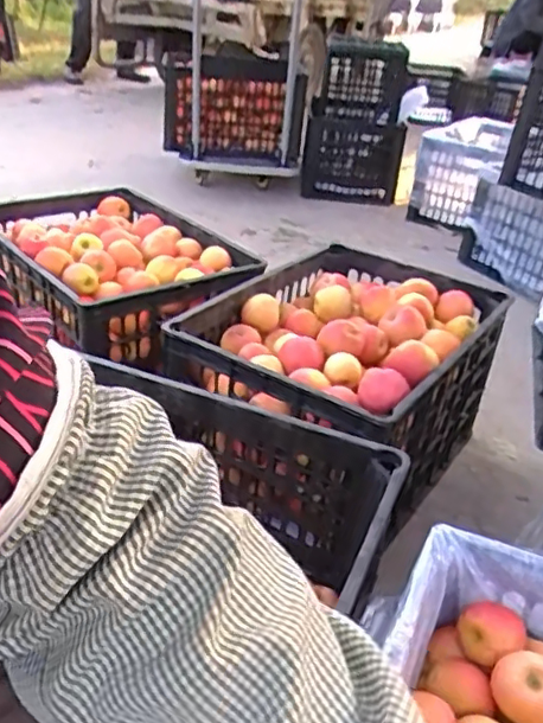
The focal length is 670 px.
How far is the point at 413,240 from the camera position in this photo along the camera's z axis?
223.0cm

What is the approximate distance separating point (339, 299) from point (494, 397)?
19.29 inches

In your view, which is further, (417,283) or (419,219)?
(419,219)

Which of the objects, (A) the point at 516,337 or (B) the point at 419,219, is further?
(B) the point at 419,219

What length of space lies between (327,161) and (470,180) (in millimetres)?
580

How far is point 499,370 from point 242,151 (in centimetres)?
128.3

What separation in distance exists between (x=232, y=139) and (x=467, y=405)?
1.527m

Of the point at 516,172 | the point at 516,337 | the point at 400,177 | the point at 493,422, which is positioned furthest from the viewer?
the point at 400,177

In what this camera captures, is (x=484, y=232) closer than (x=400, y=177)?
Yes

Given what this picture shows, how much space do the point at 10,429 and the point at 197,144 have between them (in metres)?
2.214

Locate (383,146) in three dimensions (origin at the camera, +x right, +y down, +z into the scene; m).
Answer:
(0.379, -0.730, 2.347)

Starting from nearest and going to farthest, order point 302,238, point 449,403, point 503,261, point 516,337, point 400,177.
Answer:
1. point 449,403
2. point 516,337
3. point 503,261
4. point 302,238
5. point 400,177

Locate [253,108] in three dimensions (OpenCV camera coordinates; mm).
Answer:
(-63, -845, 2299)

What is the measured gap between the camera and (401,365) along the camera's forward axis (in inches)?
34.83

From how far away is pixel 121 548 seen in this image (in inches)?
10.19

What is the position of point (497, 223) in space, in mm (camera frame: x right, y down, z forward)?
(615, -375, 1886)

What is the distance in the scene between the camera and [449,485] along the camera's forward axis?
1117mm

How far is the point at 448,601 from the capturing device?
0.618m

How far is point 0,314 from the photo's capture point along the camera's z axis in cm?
22.4

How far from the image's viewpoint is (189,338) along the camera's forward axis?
34.88 inches

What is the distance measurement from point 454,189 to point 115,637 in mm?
2089

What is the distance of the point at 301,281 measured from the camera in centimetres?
119.7

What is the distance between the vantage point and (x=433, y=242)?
2.197 meters
